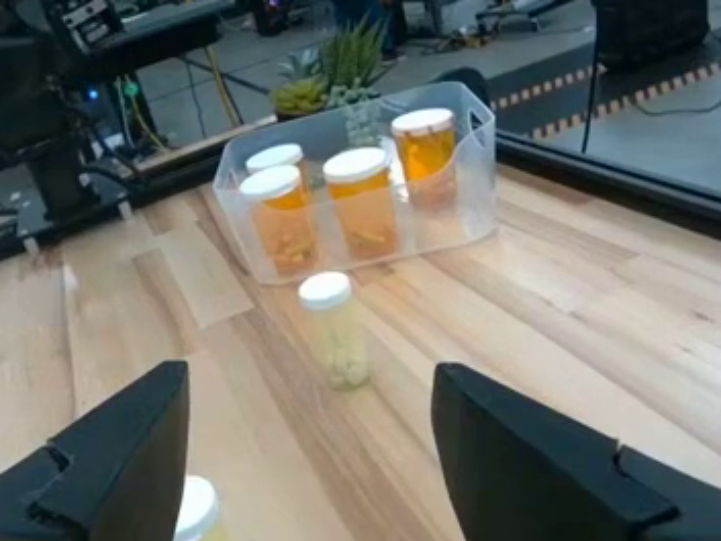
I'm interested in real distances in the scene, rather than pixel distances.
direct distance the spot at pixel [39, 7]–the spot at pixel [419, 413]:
42.3 cm
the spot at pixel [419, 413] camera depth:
34.2 cm
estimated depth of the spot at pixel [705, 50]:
335.8 cm
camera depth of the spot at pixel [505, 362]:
36.5 cm
